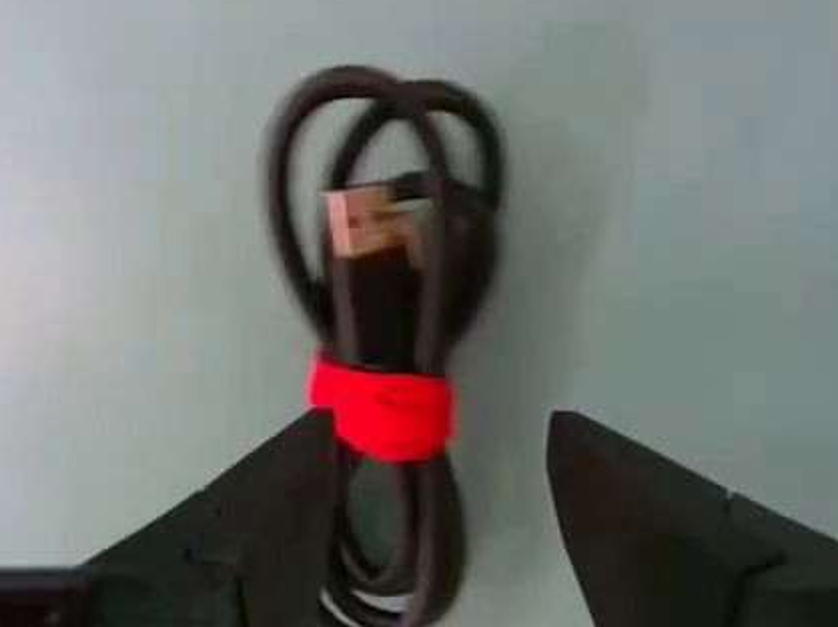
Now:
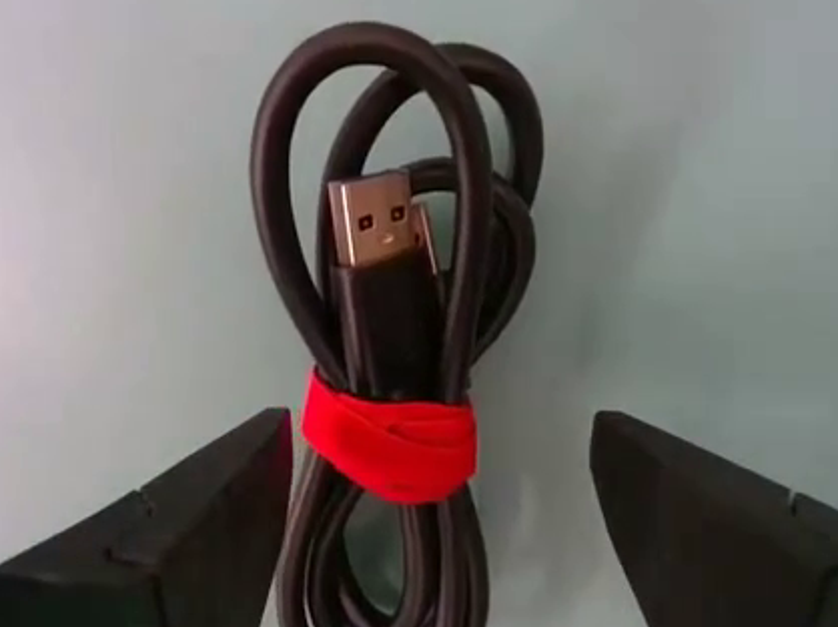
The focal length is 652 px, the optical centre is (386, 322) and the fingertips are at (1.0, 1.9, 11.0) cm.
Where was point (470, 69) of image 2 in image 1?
[440, 101]
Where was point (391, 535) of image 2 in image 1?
[383, 495]
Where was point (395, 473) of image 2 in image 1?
[382, 434]
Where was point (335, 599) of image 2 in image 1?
[337, 555]
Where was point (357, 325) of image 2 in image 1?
[349, 307]
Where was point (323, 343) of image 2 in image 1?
[320, 325]
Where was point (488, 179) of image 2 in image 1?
[454, 190]
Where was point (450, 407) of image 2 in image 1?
[428, 378]
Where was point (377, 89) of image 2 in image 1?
[360, 116]
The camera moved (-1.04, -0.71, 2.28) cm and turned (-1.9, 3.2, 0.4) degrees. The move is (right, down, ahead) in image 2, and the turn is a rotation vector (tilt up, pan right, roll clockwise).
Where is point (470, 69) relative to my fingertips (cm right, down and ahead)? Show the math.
Same point in image 1: (440, 101)
Lens distortion: small
With the camera's turn undone = (440, 101) rotated by (1.9, -3.2, -0.4) degrees = (402, 77)
Shift in x = 402 − 470 = -68 px
Pixels from centre = 402 − 386 = 16 px
Depth = (focal length × move right − pixels from centre × move ahead) / shift = (652 × (-1.04) − 16 × 2.28) / (-68) = (-678.08 − 36.48) / (-68) = -714.56 / (-68) = 10.5 cm
Right of the camera = (x − centre x) × depth / focal length = (470 − 386) × 10.5 / 652 = 1.4 cm
Down from the camera = (y − centre y) × depth / focal length = (69 − 322) × 10.5 / 652 = -4.1 cm
Offset = (right, down, depth) − fingertips = (1.4, -4.1, 10.5) − (1.0, 1.9, 11.0) = (0.4, -6.0, -0.5) cm
Between the fingers? no
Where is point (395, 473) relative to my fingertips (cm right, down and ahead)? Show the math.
Same point in image 1: (382, 434)
Lens distortion: small
With the camera's turn undone = (382, 434) rotated by (1.9, -3.2, -0.4) degrees = (346, 412)
Shift in y = 412 − 473 = -61 px
Pixels from centre = 412 − 322 = 90 px
Depth = (focal length × move down − pixels from centre × move ahead) / shift = (652 × (-0.71) − 90 × 2.28) / (-61) = (-462.92 − 205.2) / (-61) = -668.12 / (-61) = 11.0 cm
Right of the camera = (x − centre x) × depth / focal length = (395 − 386) × 11.0 / 652 = 0.2 cm
Down from the camera = (y − centre y) × depth / focal length = (473 − 322) × 11.0 / 652 = 2.5 cm
Offset = (right, down, depth) − fingertips = (0.2, 2.5, 11.0) − (1.0, 1.9, 11.0) = (-0.8, 0.6, 0.0) cm
Between the fingers? yes
